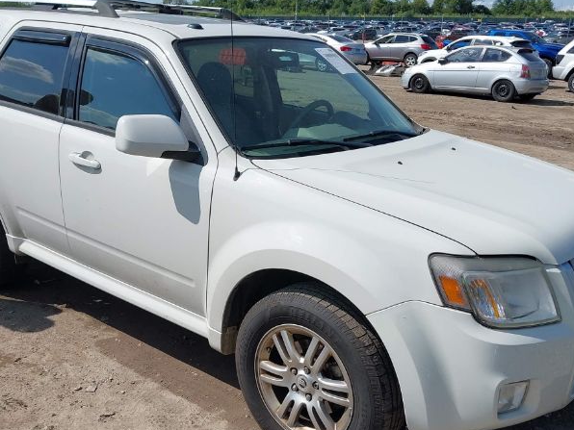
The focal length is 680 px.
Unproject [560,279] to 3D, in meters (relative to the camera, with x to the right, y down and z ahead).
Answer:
(1.10, 0.26, 2.73)

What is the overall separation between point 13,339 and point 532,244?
3.24 metres

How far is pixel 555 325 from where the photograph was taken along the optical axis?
2.69 meters

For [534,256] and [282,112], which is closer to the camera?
[534,256]

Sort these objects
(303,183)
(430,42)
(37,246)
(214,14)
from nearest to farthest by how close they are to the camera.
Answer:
(303,183), (37,246), (214,14), (430,42)

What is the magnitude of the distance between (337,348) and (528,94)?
18.1 meters

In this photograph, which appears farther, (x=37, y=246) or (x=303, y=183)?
(x=37, y=246)

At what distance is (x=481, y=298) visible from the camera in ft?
8.59

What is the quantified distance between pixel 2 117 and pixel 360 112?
7.52ft

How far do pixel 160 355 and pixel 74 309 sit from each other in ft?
3.21

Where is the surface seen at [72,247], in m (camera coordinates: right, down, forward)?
(-1.30, 0.20, 4.14)

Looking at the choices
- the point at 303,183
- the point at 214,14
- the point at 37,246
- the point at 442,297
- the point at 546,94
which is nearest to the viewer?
the point at 442,297

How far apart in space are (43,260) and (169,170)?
4.73 ft

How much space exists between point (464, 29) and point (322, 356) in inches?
2339

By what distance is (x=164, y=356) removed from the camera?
417cm

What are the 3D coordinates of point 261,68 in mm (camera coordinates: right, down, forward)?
(-146, -838, 3931)

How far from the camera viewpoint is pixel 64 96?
4.08m

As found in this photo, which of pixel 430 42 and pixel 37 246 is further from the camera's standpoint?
pixel 430 42

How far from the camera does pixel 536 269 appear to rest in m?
2.72

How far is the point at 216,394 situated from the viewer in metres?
3.76

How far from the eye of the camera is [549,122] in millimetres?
15166

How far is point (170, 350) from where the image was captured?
13.9ft

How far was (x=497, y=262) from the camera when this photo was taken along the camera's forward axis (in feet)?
8.77
